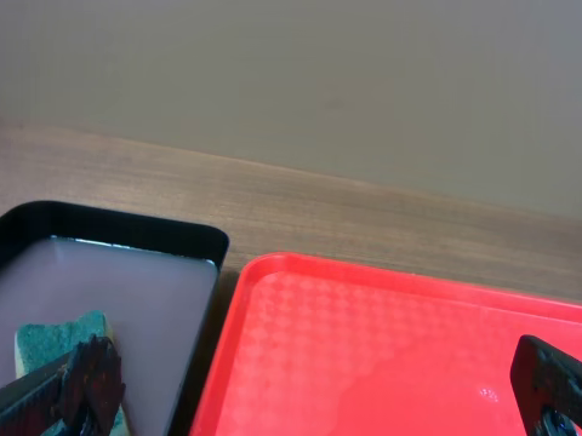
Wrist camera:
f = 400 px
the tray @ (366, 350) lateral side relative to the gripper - Right
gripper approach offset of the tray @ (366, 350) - 6.8 inches
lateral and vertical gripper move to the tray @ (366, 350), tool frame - Right: 1.6 inches, down: 6.6 inches
